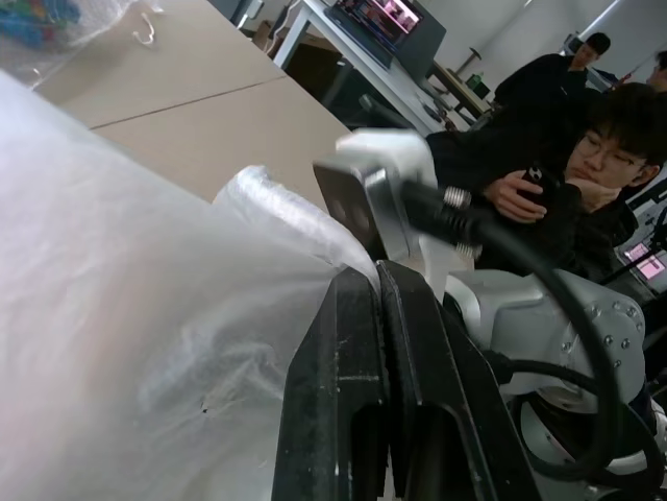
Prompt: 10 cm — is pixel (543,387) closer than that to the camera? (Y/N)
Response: N

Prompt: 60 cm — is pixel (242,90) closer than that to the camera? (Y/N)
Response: Y

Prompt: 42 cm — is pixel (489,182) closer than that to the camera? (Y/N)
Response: N

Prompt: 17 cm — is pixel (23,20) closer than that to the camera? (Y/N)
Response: N

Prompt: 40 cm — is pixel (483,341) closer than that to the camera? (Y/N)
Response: Y

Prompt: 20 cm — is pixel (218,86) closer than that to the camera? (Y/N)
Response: N

